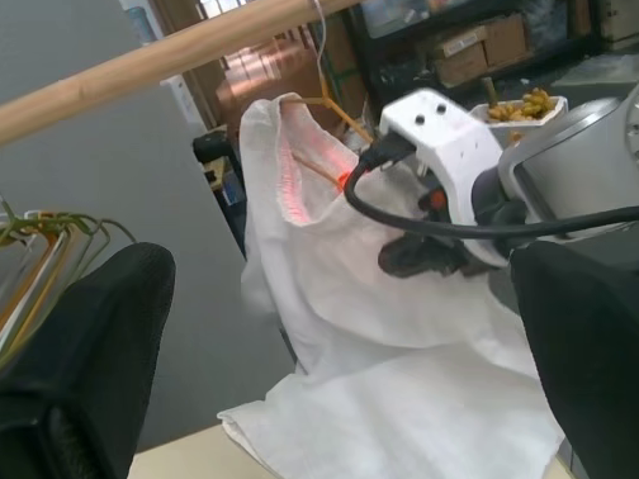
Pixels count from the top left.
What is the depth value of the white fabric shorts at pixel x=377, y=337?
38.4cm
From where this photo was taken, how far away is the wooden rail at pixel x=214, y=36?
29.1cm
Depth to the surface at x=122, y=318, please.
7.3cm
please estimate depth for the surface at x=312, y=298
39.4cm
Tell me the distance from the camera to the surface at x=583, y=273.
7.9cm
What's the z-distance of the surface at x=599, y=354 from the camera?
7.5cm
